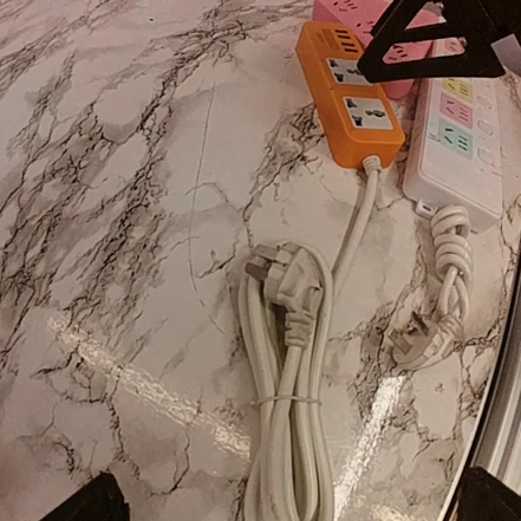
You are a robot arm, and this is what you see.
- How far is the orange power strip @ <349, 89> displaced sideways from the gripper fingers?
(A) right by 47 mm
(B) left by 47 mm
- (A)
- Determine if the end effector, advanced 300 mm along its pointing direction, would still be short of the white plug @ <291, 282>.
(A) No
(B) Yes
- (A)
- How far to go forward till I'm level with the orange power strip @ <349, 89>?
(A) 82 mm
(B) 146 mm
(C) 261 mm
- (C)
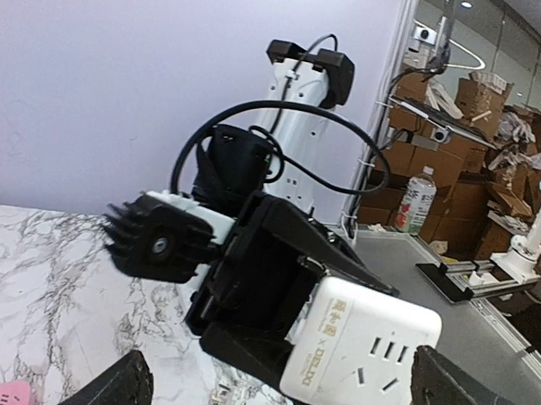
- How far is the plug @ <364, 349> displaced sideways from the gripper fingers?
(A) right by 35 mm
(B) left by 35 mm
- (A)
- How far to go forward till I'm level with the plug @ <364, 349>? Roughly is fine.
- 19 mm
